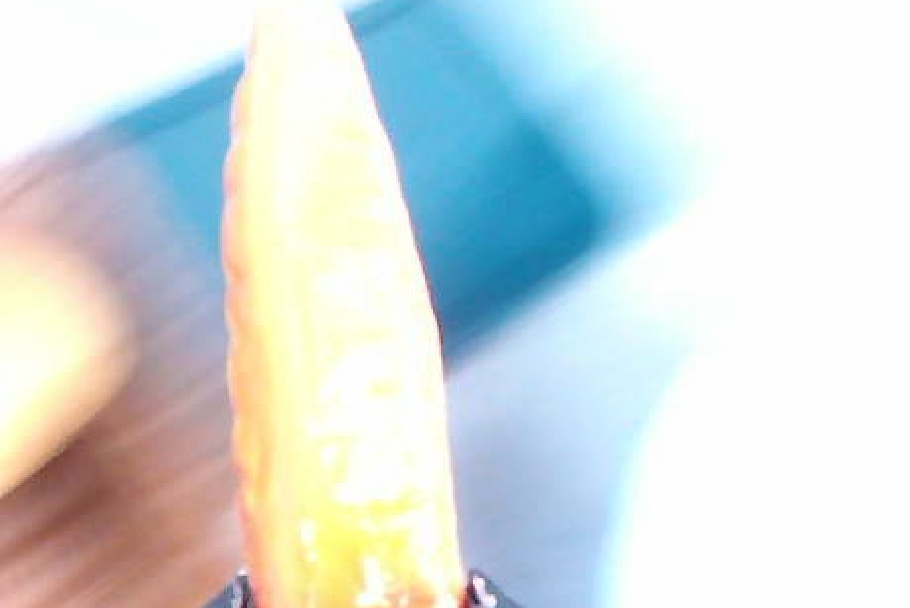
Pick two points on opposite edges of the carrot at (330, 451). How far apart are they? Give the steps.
True size: about 2.8 cm
Edge pixels: (236, 462), (448, 439)
Size in the image = sqrt((448 - 236)^2 + (462 - 439)^2) = 213 px
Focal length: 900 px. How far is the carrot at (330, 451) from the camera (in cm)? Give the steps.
Depth = focal length * true size / size in the image = 900 * 2.8 / 213 = 11.8 cm
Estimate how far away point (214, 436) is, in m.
0.308
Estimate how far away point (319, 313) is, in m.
0.113
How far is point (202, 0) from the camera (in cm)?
38.7
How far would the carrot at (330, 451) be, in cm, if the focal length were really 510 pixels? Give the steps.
Depth = focal length * true size / size in the image = 510 * 2.8 / 213 = 6.7 cm
